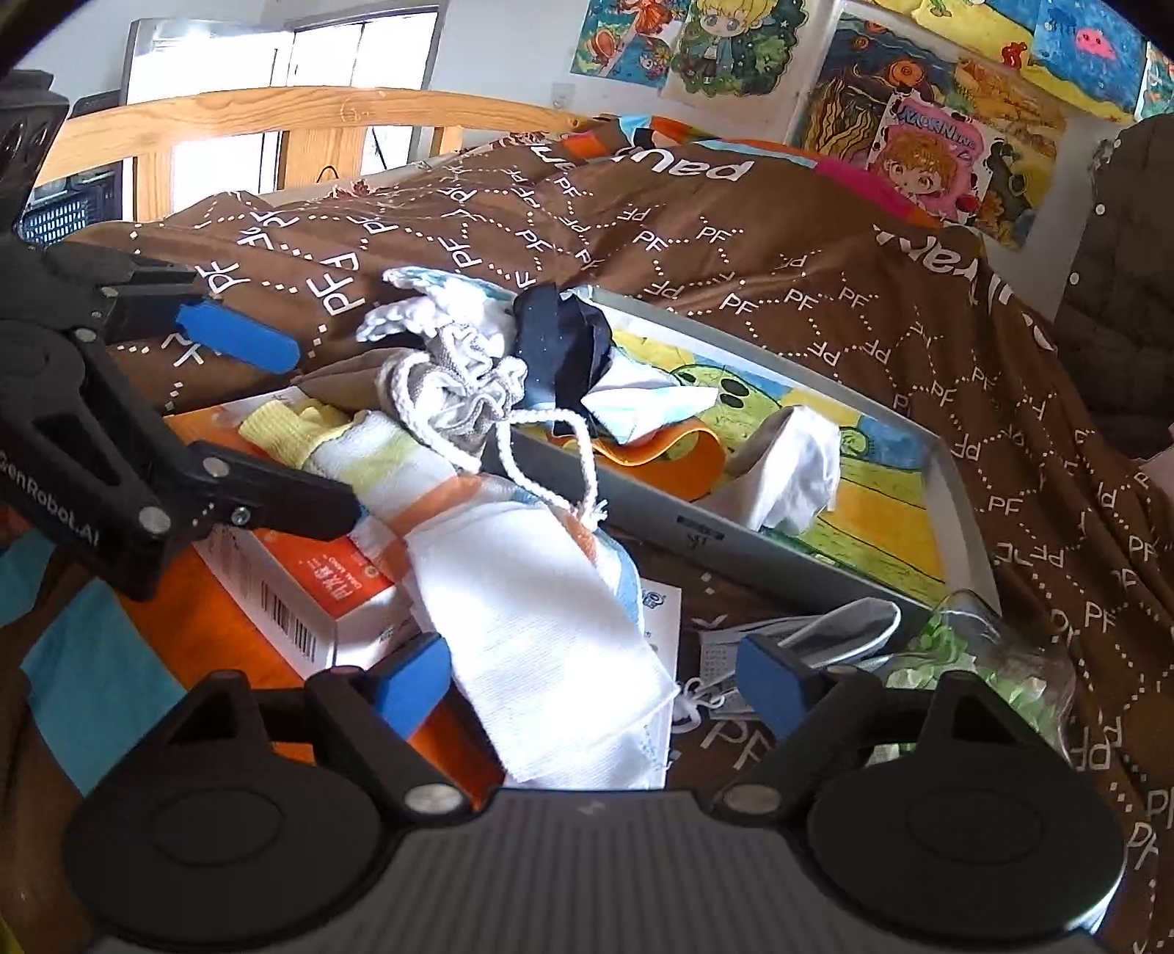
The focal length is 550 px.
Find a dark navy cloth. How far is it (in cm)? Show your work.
Pixel: (565, 344)
Opposite edges: (511, 352), (610, 365)
Apparent size = sqrt((610 - 511)^2 + (365 - 352)^2) = 100 px
Real size ≈ 5.1 cm
Distance = focal length * real size / apparent size = 550 * 5.1 / 100 = 28.1 cm
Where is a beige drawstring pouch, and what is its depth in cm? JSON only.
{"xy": [456, 382], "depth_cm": 18.0}
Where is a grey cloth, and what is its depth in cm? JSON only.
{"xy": [793, 461], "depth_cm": 28.2}
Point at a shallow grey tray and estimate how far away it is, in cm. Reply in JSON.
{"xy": [734, 543], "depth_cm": 25.0}
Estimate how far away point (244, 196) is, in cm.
34.2
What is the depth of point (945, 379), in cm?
47.0
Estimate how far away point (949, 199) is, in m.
0.764
